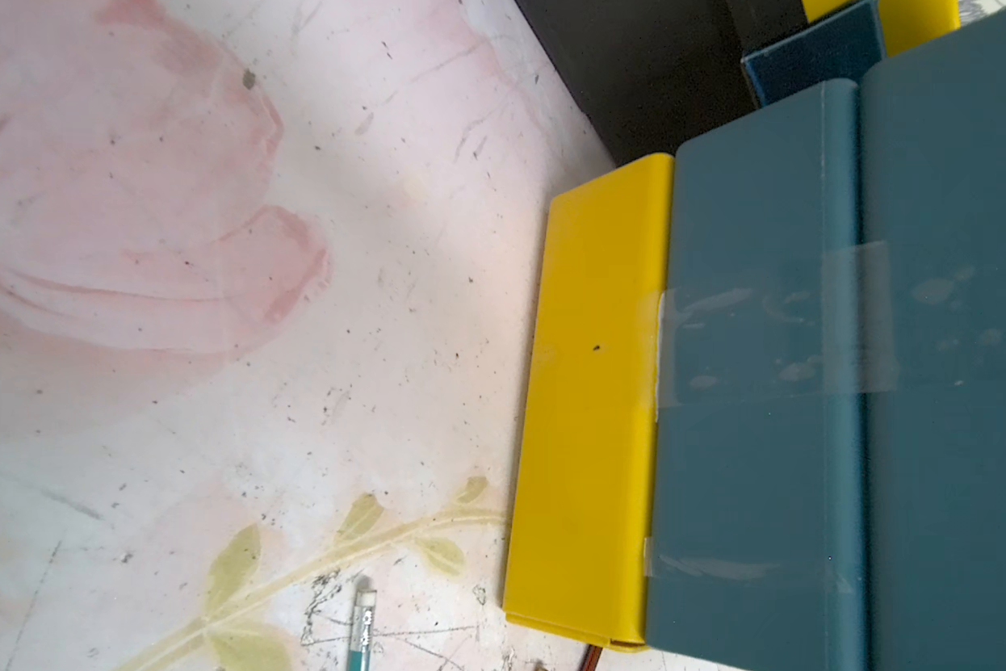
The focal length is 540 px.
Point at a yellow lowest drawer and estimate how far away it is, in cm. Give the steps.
Location: (586, 450)
Endpoints: (573, 637), (601, 176)
Size in pixels = √((601 − 573)² + (637 − 176)²) = 462 px
Actual size ≈ 20.2 cm
Depth = focal length × actual size ÷ size in pixels = 540 × 20.2 ÷ 462 = 23.6 cm
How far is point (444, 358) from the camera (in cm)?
24.3
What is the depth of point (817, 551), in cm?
16.7
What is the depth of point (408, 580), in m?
0.221
